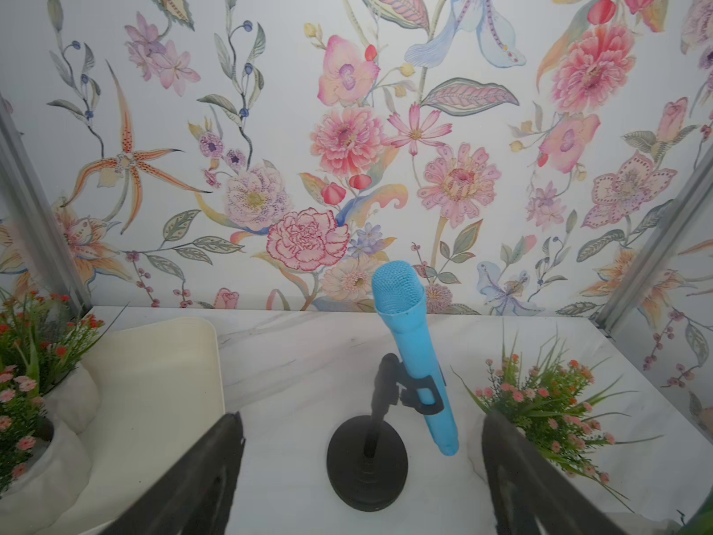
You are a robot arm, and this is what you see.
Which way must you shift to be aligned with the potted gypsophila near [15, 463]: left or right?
Pretty sure it's left.
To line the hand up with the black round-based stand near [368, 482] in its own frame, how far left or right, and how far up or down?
Shift 0.007 meters right and 0.321 meters down.
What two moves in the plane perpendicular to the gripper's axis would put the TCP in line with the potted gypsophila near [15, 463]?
Move the gripper 0.332 meters left and 0.202 meters down.
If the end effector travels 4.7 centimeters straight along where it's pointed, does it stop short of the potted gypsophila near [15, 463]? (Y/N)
Y
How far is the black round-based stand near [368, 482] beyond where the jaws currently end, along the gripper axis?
Roughly 0.160 meters ahead of the tips.
